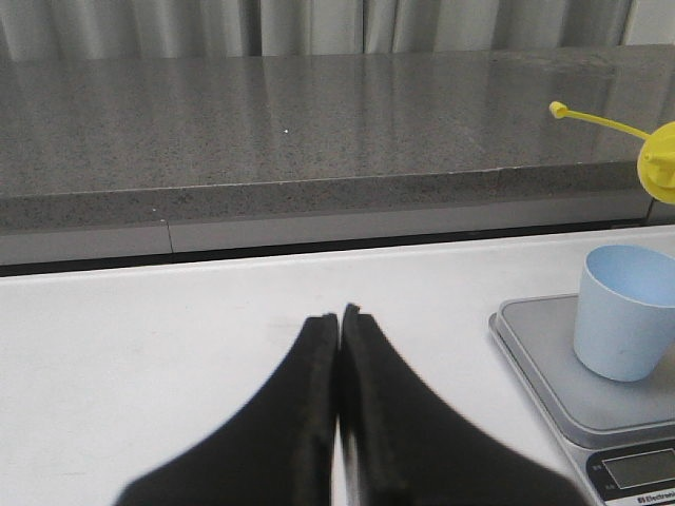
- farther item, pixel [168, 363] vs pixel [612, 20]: pixel [612, 20]
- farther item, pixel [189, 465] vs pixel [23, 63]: pixel [23, 63]
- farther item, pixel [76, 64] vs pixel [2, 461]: pixel [76, 64]
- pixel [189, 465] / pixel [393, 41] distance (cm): 116.3
